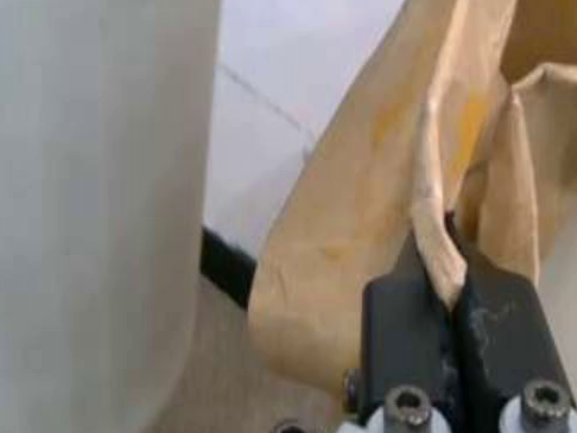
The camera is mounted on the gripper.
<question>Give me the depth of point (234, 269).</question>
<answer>74.4 centimeters</answer>
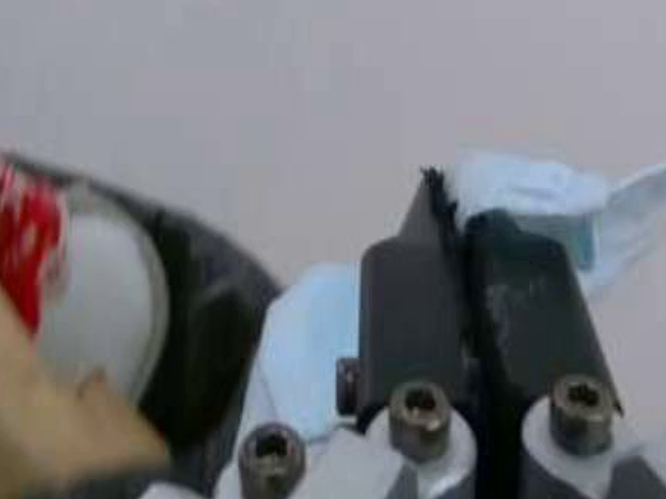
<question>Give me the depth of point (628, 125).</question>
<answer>52.8 centimeters</answer>
